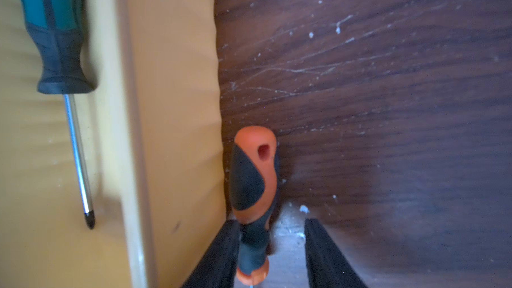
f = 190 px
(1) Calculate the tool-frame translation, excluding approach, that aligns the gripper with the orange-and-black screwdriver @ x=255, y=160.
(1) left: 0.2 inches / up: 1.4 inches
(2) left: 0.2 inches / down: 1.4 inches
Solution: 1
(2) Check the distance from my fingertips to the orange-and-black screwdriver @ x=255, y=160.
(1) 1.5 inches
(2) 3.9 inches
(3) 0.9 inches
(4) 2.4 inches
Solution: 1
